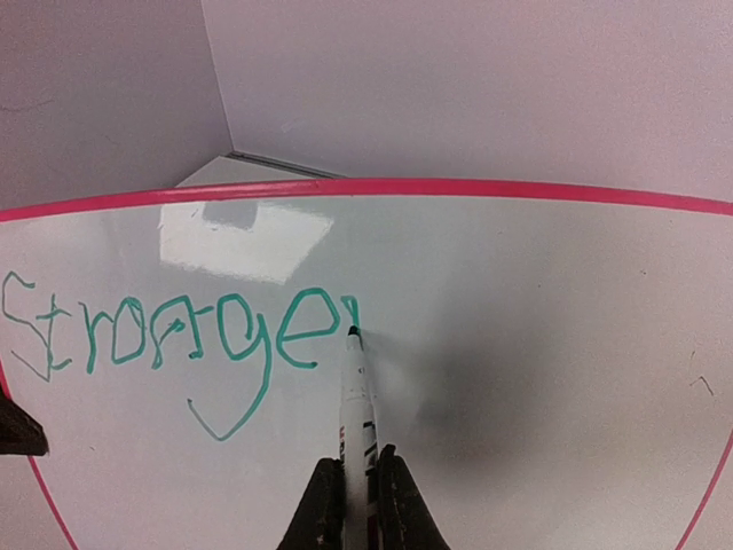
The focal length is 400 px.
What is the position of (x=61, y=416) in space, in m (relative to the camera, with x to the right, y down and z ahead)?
(-0.153, 0.072, 0.154)

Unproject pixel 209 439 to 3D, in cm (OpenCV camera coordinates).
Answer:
(-6.3, 6.9, 14.8)

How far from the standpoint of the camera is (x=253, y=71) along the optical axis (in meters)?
0.622

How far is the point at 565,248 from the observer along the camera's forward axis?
12.6 cm

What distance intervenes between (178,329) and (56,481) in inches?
6.03

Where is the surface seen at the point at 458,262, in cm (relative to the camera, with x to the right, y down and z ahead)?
(3.4, -0.4, 12.9)

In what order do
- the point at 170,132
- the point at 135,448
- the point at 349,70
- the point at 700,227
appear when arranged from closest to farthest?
the point at 700,227 < the point at 135,448 < the point at 349,70 < the point at 170,132

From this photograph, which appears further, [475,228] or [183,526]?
[183,526]

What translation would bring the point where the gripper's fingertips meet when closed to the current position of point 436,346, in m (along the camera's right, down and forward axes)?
(0.025, -0.026, 0.041)

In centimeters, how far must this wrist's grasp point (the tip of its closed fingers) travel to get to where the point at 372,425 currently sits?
1.3

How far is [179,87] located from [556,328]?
72.7cm

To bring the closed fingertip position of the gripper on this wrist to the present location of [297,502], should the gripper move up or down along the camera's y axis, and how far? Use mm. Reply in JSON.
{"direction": "down", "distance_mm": 47}

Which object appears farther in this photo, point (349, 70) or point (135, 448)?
point (349, 70)

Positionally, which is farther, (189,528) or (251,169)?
(251,169)

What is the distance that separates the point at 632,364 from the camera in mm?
132

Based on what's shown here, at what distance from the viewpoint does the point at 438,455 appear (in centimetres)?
14.2

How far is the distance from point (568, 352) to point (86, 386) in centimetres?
20.8

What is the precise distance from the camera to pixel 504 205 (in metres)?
0.125

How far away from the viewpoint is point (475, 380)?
136mm

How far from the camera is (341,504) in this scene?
74 mm

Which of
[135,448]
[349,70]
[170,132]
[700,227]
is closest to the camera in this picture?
[700,227]

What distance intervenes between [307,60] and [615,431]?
60.4 cm

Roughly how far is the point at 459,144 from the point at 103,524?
55.8 centimetres

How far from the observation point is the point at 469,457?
0.466ft

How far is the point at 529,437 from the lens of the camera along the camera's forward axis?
139 millimetres

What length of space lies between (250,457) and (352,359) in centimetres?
6.5

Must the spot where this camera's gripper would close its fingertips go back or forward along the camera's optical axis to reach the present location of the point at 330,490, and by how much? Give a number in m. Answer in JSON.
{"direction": "back", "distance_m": 0.021}
